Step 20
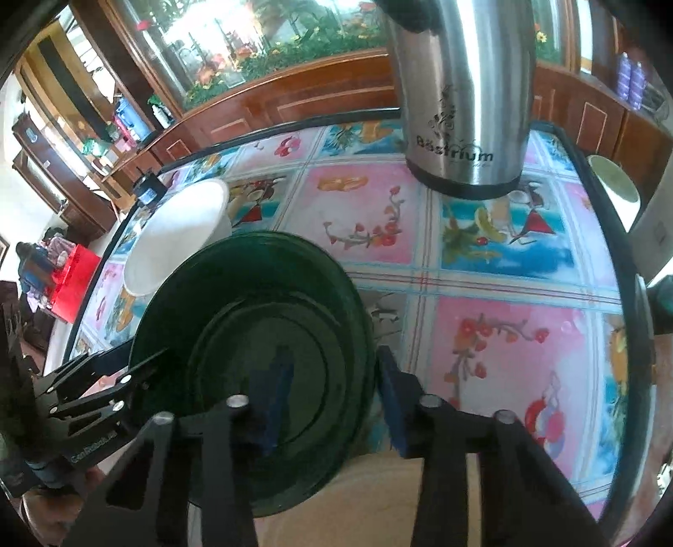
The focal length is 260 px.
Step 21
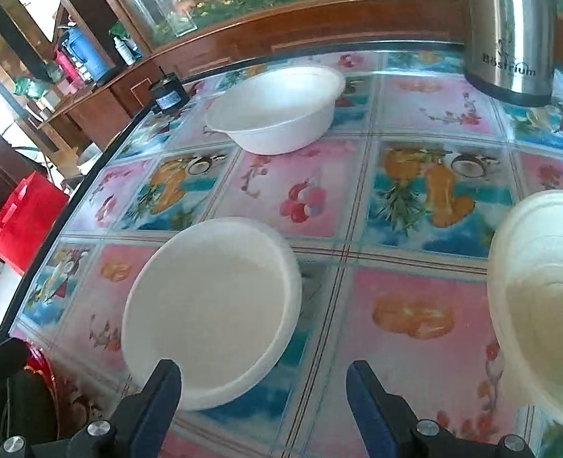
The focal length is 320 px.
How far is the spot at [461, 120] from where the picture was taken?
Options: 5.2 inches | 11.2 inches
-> 11.2 inches
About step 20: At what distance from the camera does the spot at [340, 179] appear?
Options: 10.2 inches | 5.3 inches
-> 10.2 inches
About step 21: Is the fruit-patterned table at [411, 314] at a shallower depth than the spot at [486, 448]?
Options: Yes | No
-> No
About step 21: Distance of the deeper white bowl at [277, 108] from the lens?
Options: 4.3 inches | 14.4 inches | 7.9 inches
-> 14.4 inches
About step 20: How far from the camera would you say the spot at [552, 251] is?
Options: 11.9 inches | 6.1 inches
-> 6.1 inches
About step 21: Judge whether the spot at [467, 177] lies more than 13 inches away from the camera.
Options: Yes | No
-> No
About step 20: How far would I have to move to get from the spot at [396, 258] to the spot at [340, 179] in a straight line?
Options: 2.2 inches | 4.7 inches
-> 4.7 inches
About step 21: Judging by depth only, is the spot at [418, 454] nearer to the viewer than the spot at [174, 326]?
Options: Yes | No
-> Yes
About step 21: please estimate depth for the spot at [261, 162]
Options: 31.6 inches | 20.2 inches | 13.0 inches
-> 13.0 inches
